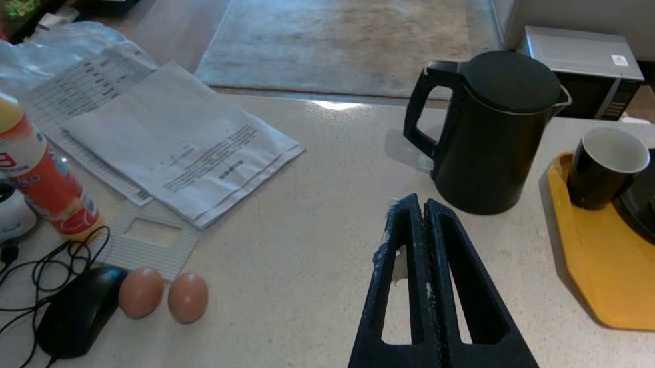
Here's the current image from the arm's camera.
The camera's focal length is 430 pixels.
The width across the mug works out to 120 mm.
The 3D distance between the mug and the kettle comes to 178 mm.
